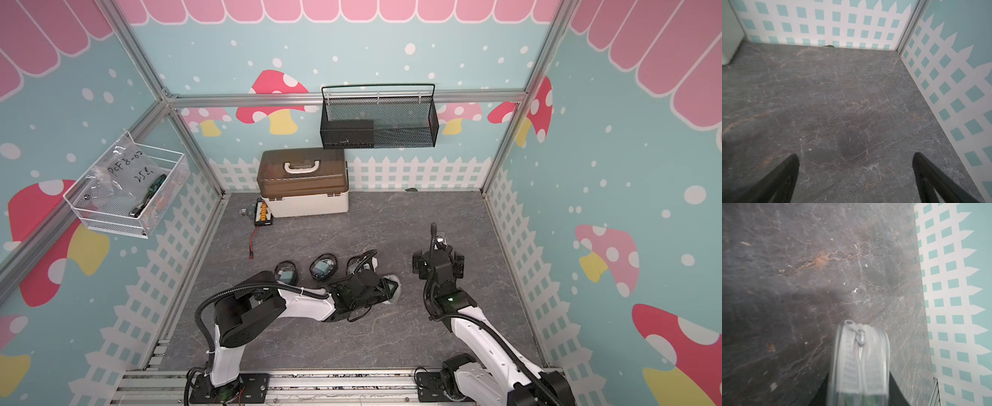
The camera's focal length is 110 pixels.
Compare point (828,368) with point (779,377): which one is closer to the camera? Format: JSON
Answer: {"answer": "point (779,377)"}
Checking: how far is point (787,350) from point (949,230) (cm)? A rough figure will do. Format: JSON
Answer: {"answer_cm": 58}
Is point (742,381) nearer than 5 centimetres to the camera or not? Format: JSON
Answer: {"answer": false}
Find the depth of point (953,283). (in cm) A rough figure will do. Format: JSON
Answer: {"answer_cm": 40}
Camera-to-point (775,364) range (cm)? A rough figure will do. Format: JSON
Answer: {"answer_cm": 8}
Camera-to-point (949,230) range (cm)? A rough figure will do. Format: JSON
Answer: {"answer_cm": 41}
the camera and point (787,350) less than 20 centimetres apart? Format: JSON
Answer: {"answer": true}
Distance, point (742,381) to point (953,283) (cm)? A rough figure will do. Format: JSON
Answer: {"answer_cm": 55}
